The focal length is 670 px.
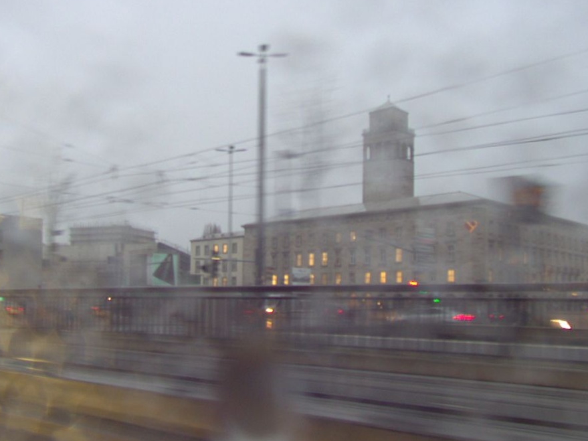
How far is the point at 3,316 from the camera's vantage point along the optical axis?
344 inches

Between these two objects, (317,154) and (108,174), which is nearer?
(317,154)

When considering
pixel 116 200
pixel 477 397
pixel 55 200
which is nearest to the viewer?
pixel 477 397

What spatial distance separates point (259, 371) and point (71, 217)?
10489mm

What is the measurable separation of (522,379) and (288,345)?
16.8 ft

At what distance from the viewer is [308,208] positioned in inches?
560

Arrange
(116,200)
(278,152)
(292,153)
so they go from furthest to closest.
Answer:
1. (116,200)
2. (278,152)
3. (292,153)

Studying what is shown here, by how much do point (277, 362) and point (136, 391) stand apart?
4238 mm

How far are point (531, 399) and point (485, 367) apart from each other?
787 mm

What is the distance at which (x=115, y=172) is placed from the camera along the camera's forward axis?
29.0 meters

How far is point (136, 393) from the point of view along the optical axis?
15.0 meters

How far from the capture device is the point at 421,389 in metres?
10.8

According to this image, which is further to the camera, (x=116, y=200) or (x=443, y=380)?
(x=116, y=200)

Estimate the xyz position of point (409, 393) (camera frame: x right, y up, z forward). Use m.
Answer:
(1.88, -2.75, 10.95)

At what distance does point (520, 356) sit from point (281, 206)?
24.6 ft

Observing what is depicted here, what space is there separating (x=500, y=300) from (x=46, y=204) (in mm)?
14627

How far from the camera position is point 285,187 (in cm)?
1425

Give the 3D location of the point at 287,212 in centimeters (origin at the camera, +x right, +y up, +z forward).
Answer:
(-17, 18, 1656)

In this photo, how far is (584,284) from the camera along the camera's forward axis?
81695 mm

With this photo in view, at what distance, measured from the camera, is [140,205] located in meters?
30.1

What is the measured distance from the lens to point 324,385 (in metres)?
11.9

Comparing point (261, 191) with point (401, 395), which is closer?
point (401, 395)

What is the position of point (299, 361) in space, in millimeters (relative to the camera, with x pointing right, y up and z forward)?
(90, -2566, 12364)
